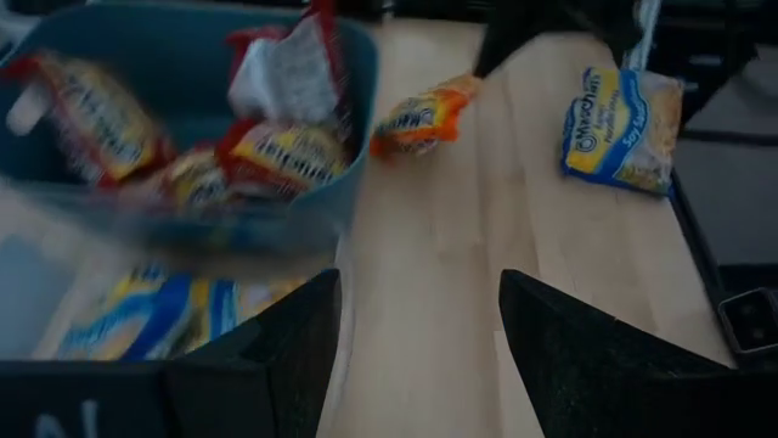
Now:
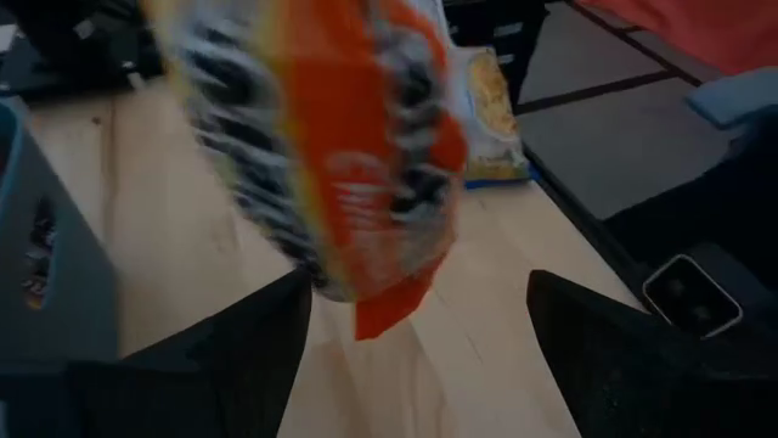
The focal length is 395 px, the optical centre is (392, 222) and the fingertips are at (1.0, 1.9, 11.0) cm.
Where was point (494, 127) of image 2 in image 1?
[655, 147]
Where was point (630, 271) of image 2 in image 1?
[717, 292]
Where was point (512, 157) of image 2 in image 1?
[659, 174]
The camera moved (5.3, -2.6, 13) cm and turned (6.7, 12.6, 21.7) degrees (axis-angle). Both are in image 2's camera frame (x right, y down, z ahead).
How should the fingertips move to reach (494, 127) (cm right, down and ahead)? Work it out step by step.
Same point in image 1: (655, 147)
Lens distortion: small, but the parallax is too slight for a reliable depth
Estimated depth ≈ 31.2 cm
Right of the camera = (x - centre x) * depth / focal length = (494 - 392) * 31.2 / 395 = 8.1 cm
Down from the camera = (y - centre y) * depth / focal length = (127 - 222) * 31.2 / 395 = -7.5 cm
From the fingertips = (right, down, depth) - fingertips = (8.1, -7.5, 31.2) - (1.0, 1.9, 11.0) = (7.1, -9.4, 20.2) cm
Is that point where the fingertips would close? no
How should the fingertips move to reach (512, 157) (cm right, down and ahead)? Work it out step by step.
Same point in image 1: (659, 174)
Lens distortion: small, but the parallax is too slight for a reliable depth
Estimated depth ≈ 31.5 cm
Right of the camera = (x - centre x) * depth / focal length = (512 - 392) * 31.5 / 395 = 9.6 cm
Down from the camera = (y - centre y) * depth / focal length = (157 - 222) * 31.5 / 395 = -5.2 cm
From the fingertips = (right, down, depth) - fingertips = (9.6, -5.2, 31.5) - (1.0, 1.9, 11.0) = (8.6, -7.1, 20.5) cm
Is that point where the fingertips would close? no
